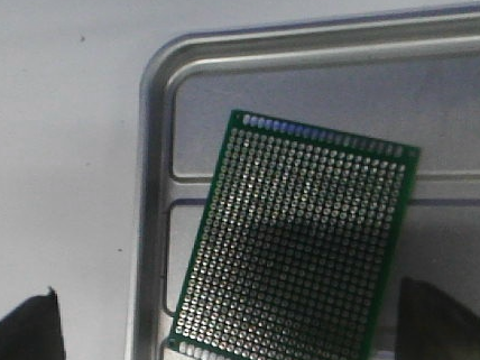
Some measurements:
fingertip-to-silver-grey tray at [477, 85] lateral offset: Right: 7.3 cm
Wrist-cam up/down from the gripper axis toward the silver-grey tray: Up
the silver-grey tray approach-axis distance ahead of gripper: 6.7 cm
